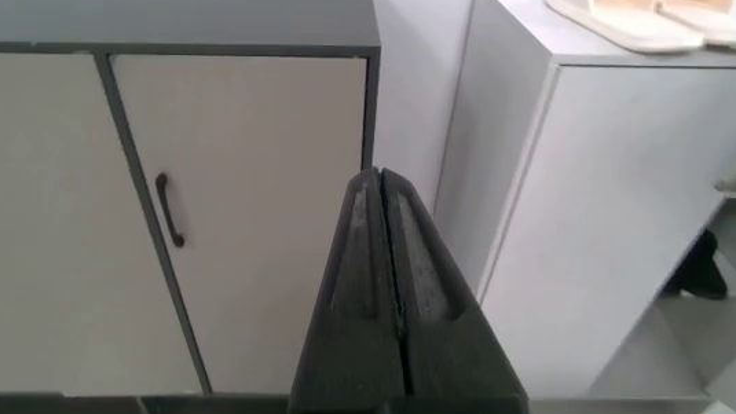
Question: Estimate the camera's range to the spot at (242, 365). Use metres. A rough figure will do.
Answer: 0.71 metres

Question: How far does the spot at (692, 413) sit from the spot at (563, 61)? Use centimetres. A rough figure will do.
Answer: 81 centimetres

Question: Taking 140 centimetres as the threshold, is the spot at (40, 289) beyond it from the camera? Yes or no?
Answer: no

